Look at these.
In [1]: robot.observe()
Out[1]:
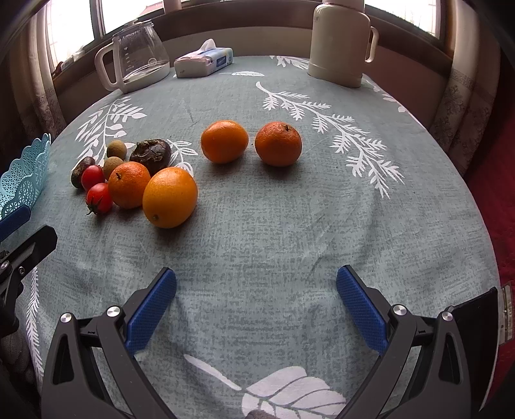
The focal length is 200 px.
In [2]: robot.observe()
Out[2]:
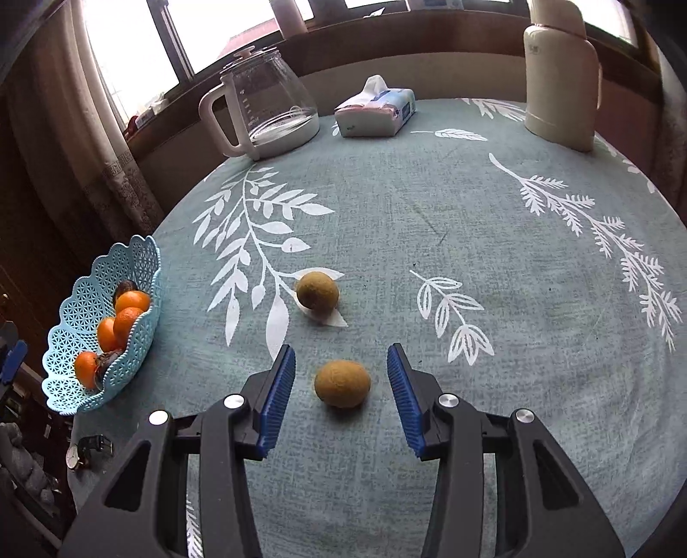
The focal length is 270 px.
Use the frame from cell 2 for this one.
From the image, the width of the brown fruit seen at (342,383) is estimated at 0.03 metres.
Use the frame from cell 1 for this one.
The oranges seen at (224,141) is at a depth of 0.15 metres.
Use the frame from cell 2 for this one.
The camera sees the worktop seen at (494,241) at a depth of 0.17 metres.
